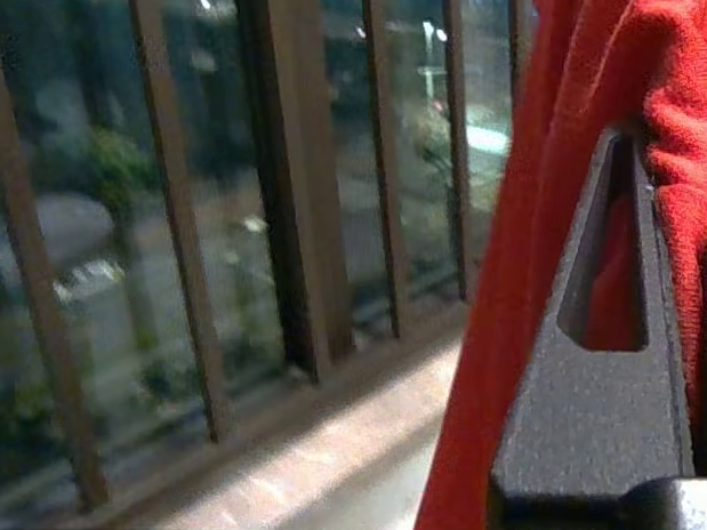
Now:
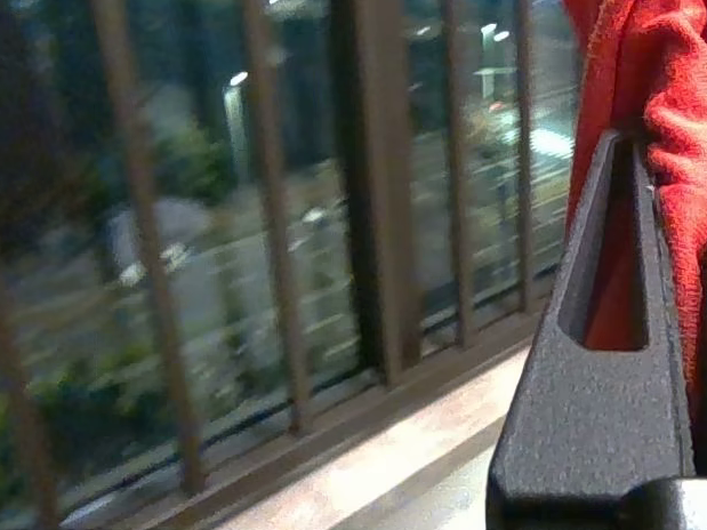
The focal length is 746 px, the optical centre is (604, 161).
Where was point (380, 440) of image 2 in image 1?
[309, 441]
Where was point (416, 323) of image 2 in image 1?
[346, 319]
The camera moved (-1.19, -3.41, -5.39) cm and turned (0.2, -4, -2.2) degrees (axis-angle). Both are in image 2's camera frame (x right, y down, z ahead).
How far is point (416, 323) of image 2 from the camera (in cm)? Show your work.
In image 1: (346, 319)
Lens distortion: small
Without the rotation = (346, 319) rotated by (-0.2, 4, 2.2) degrees = (397, 309)
Parallax in x = 397 − 416 = -19 px
Pixels from centre = 397 − 604 = -207 px
Depth = (focal length × move right − pixels from centre × move ahead) ÷ parallax = (746 × (-1.19) − (-207) × (-5.39)) ÷ (-19) = (-887.74 − 1115.73) ÷ (-19) = -2003.47 ÷ (-19) = 105.4 cm
